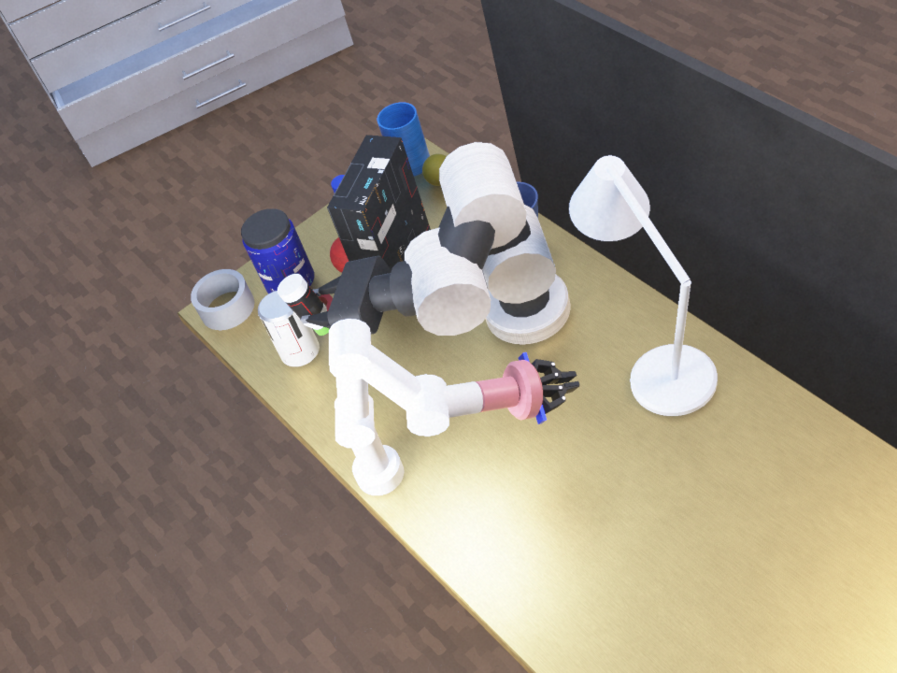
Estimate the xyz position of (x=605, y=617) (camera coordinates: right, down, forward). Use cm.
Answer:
(20.3, 36.4, 152.3)

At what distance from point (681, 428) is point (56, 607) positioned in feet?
5.067

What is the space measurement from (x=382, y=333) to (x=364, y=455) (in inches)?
12.16

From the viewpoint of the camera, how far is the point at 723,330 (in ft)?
7.198

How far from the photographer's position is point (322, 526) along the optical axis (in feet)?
8.341

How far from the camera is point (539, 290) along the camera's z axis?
1.759 metres

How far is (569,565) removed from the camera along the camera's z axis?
1.580 metres

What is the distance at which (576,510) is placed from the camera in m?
1.630

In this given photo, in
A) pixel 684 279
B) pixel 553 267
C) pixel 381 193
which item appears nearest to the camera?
pixel 684 279

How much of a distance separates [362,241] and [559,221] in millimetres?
714

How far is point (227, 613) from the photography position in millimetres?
2456

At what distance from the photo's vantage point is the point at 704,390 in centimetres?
169.0

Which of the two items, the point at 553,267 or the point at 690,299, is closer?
the point at 553,267

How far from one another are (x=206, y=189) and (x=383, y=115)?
137.3 centimetres

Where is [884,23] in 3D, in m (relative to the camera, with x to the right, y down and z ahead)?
(1.178, -0.845, 3.178)

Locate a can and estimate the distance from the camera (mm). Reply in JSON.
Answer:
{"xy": [288, 332], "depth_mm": 1836}

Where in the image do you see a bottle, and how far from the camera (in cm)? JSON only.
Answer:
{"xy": [302, 299], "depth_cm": 173.5}

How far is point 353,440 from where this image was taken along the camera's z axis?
161.3 centimetres

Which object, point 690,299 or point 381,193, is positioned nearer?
point 381,193
